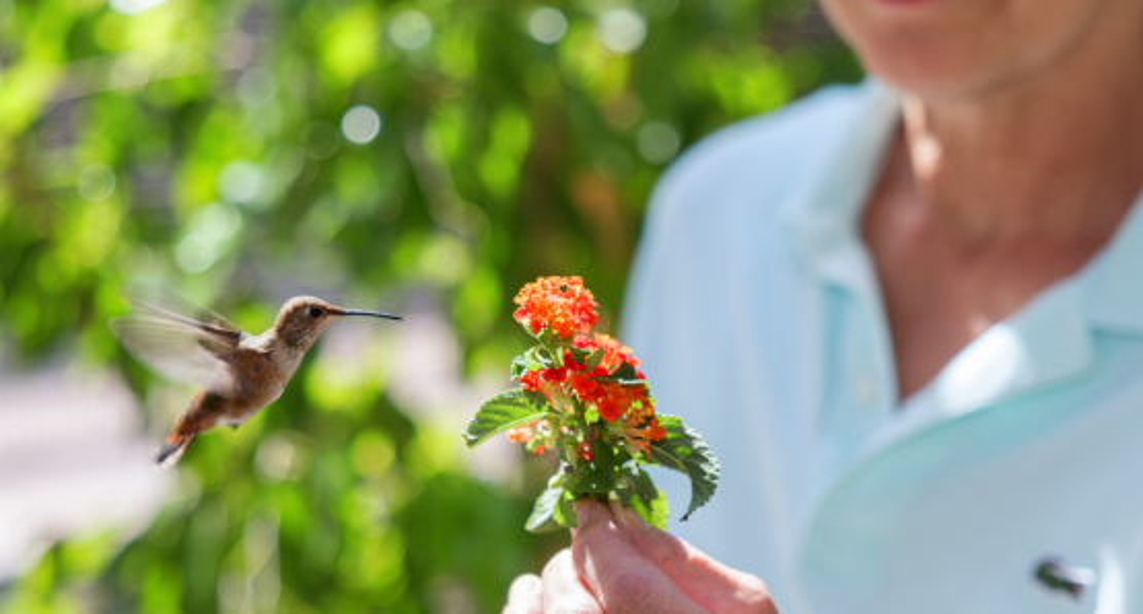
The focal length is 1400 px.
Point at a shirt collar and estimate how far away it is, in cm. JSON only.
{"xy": [841, 184], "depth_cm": 72.6}
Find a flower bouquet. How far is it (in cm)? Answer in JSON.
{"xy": [590, 415], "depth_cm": 37.7}
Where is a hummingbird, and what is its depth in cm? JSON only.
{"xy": [223, 357], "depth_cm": 42.5}
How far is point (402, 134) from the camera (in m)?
0.763
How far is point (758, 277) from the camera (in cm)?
74.9
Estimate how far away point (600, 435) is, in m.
0.378
